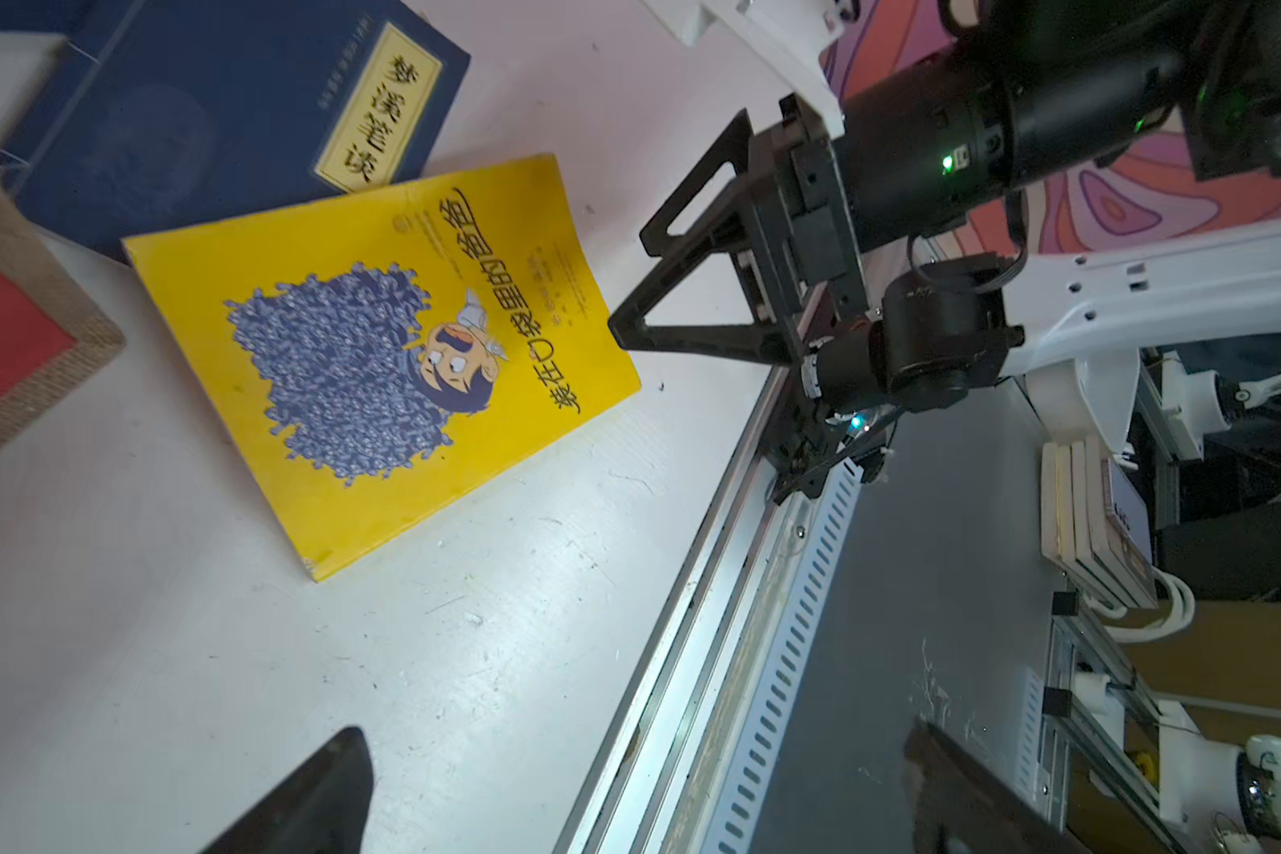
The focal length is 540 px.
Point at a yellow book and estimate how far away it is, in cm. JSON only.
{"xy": [391, 321], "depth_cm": 25.9}
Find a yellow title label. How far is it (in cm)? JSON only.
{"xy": [370, 138], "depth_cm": 27.7}
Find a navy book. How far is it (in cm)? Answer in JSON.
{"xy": [226, 98], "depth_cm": 24.5}
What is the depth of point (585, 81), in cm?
37.9
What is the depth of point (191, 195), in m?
0.23
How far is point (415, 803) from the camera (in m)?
0.25
